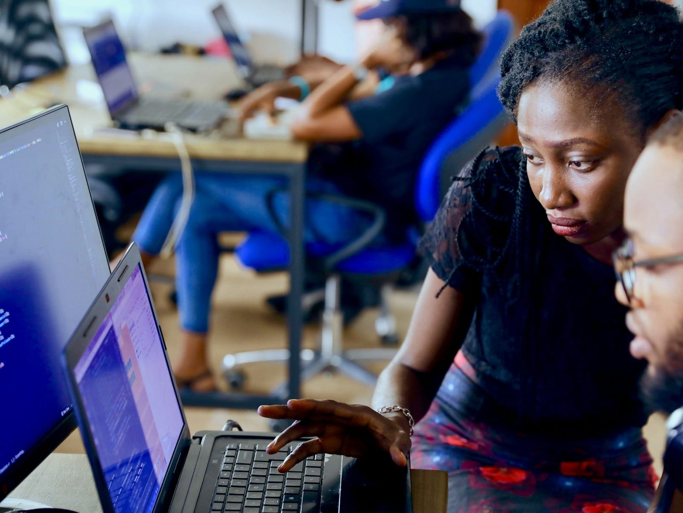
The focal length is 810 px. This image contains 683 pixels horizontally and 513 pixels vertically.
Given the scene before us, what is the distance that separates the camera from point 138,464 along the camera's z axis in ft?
2.48

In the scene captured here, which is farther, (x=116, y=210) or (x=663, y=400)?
(x=116, y=210)

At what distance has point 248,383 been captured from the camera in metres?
2.45

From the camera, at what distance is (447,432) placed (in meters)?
1.21

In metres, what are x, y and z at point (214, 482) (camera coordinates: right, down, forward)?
(-0.14, 0.24, 0.88)

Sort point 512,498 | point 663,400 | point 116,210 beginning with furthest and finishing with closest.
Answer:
point 116,210 > point 512,498 > point 663,400

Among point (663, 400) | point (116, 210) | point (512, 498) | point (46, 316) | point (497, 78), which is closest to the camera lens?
point (663, 400)

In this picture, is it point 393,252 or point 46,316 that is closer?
point 46,316

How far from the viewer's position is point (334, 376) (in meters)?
2.50

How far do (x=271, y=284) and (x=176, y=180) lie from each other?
99 centimetres

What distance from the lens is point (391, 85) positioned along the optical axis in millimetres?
2178

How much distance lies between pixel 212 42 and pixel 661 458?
3.62 meters

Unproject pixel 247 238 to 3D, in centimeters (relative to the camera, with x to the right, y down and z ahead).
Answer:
(-25, -5, 219)

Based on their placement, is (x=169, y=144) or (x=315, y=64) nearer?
(x=169, y=144)

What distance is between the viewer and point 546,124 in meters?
0.93

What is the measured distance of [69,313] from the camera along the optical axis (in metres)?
0.88

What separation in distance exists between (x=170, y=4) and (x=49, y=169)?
345cm

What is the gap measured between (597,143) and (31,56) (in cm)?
237

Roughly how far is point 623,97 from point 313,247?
1.30 m

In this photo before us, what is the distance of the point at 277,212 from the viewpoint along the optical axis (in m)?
2.16

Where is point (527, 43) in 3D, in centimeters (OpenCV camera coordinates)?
(23, -26, 100)

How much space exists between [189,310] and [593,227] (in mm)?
1559

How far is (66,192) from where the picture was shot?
34.8 inches
